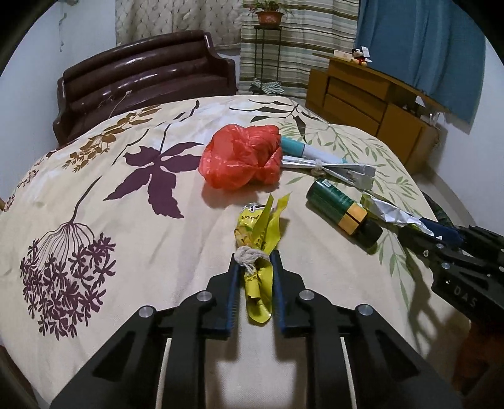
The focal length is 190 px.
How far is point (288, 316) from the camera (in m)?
0.07
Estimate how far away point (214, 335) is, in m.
0.06
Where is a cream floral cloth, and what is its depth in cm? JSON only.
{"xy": [114, 225], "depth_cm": 13.8}
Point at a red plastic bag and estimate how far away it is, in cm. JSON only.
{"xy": [238, 155], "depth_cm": 14.5}
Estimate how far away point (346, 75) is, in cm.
118.7
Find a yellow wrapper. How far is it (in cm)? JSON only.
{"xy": [258, 227], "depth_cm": 12.1}
